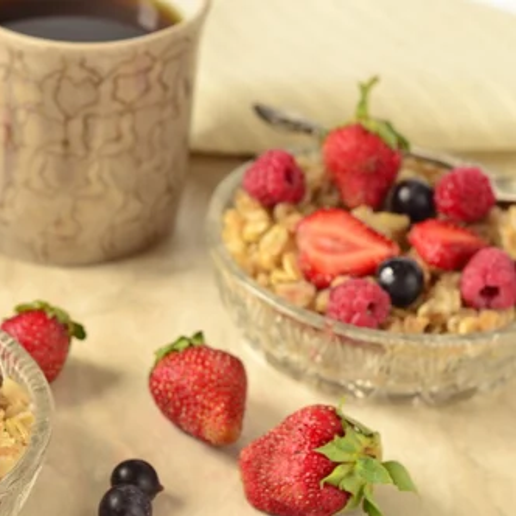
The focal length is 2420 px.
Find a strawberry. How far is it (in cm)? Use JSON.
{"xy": [317, 468], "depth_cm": 69.9}
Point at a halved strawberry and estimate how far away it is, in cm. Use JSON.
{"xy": [339, 246], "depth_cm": 76.7}
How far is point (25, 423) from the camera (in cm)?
69.0
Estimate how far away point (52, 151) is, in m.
0.801
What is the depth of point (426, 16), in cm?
93.8
